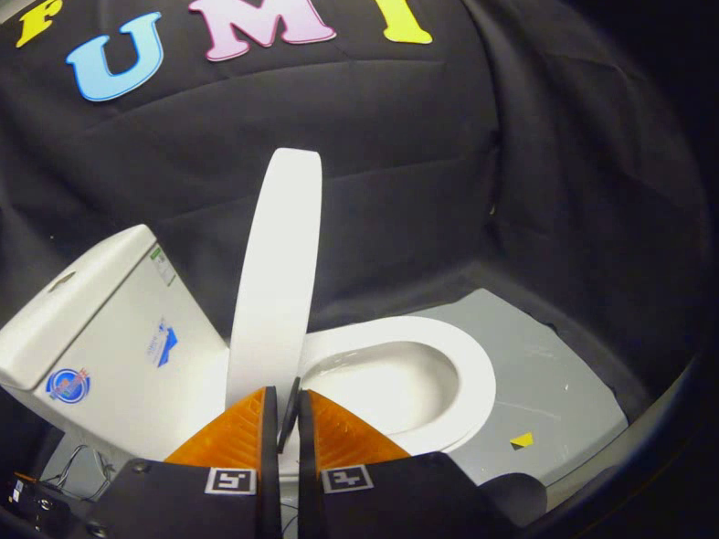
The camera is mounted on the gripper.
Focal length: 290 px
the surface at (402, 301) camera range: 117.0 centimeters.
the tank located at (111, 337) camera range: 26.8 centimeters.
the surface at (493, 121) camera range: 87.0 centimeters.
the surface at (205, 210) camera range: 76.3 centimeters.
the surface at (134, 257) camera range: 35.8 centimeters.
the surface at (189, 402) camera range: 39.6 centimeters.
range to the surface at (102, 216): 64.0 centimeters.
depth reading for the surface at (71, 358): 18.7 centimeters.
